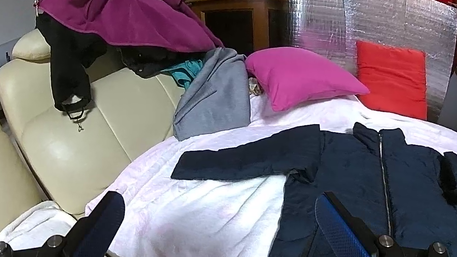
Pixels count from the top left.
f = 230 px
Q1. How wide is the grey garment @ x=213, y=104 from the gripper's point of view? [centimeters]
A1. Roughly 24.3 centimeters.

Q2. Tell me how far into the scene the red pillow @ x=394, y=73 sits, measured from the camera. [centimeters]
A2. Roughly 81.0 centimeters.

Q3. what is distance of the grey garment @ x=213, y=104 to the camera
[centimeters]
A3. Roughly 76.3 centimeters.

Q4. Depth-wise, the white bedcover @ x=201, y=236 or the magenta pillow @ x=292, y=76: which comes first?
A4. The white bedcover.

